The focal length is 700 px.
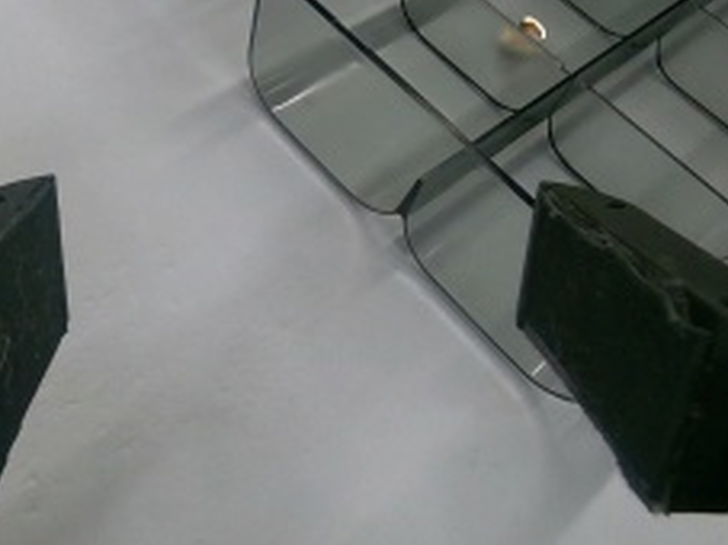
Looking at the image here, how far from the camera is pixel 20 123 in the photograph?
16.8cm

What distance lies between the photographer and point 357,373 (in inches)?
6.46

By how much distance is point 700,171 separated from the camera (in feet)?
0.731

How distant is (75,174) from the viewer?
166 millimetres

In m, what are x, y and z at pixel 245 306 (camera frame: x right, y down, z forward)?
(-0.029, 0.008, 0.163)

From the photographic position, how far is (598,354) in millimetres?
93

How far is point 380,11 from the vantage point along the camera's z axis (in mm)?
218

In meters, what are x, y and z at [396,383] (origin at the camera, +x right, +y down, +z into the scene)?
(0.007, 0.025, 0.166)

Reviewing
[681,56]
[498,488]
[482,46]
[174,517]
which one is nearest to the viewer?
[174,517]

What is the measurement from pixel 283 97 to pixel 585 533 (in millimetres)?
125

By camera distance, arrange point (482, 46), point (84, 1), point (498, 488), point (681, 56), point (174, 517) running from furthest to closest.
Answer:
1. point (681, 56)
2. point (482, 46)
3. point (84, 1)
4. point (498, 488)
5. point (174, 517)

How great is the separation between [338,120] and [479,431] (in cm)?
8.0

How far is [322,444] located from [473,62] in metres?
0.129

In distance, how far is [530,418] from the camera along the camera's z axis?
172 millimetres

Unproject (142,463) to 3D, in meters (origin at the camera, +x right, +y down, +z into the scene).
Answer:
(-0.046, 0.040, 0.141)

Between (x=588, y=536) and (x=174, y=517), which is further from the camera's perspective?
(x=588, y=536)

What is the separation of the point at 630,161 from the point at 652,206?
1.5 centimetres

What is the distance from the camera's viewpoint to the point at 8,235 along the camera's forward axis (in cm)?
8.1

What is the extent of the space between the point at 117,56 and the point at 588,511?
6.51 inches

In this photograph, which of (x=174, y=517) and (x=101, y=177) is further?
(x=101, y=177)

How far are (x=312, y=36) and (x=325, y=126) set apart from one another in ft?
0.080

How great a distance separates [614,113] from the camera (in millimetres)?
224

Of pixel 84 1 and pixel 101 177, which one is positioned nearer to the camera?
pixel 101 177
